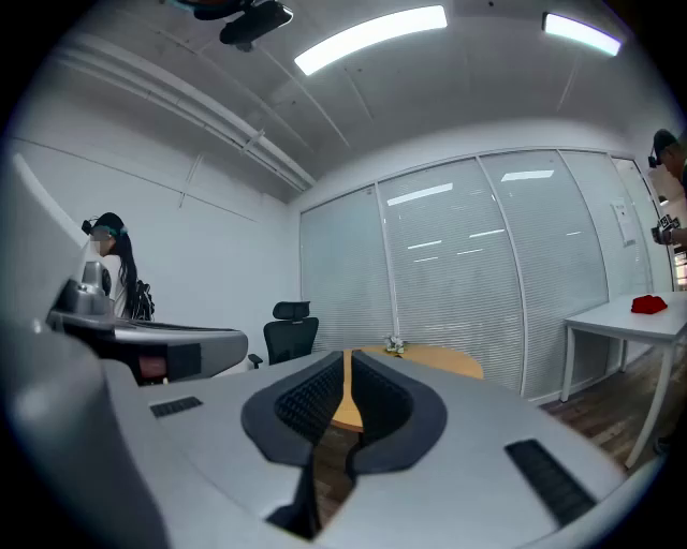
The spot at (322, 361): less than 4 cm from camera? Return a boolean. false
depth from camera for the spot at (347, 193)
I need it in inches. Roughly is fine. 67
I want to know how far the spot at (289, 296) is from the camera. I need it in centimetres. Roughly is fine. 182
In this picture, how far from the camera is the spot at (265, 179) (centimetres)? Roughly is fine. 187
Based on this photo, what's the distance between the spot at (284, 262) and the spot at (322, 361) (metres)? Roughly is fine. 1.95
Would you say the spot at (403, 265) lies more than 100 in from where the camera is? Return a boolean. false
